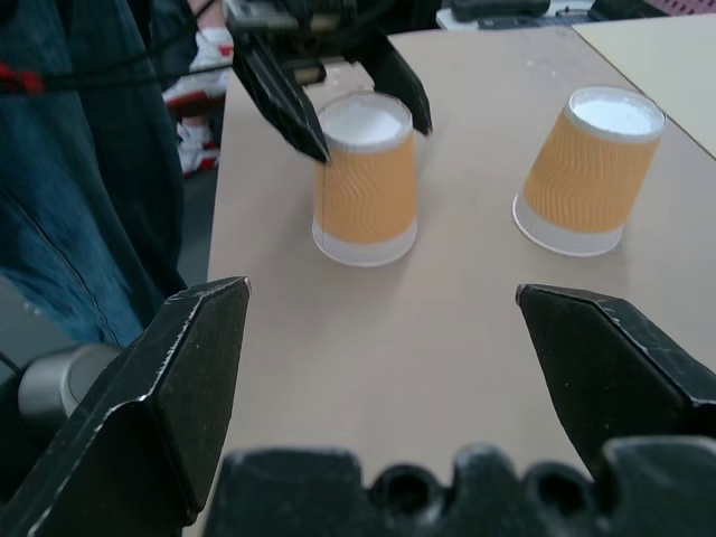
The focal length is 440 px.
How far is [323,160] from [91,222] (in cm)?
42.9

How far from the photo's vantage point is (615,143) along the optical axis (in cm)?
24.5

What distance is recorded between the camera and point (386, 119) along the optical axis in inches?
9.60

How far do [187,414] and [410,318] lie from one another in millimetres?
203

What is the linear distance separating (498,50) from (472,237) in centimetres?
32.5

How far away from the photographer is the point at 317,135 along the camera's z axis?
22.5 cm

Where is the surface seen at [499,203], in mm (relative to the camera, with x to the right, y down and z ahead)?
(106, -46, 327)

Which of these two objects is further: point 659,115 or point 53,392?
point 53,392

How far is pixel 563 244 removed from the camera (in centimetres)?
29.1

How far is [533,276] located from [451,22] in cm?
84.6

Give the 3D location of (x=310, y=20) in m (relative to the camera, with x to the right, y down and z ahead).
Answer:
(-0.025, -0.134, 0.243)

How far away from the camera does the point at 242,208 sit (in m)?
0.322

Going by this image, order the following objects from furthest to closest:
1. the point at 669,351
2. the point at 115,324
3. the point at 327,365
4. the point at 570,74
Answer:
the point at 115,324 → the point at 570,74 → the point at 327,365 → the point at 669,351

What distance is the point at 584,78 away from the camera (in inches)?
18.33

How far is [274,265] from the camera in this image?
0.286m

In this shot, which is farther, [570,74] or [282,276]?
[570,74]

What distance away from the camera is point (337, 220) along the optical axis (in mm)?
269

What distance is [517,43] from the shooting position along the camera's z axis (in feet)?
1.737

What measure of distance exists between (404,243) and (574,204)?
0.107 metres

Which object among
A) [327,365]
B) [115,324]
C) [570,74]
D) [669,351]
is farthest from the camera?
[115,324]

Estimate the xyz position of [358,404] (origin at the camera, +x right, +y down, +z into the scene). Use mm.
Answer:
(2, 70, 223)

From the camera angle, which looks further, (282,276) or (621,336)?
(282,276)

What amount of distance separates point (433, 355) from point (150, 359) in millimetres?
198
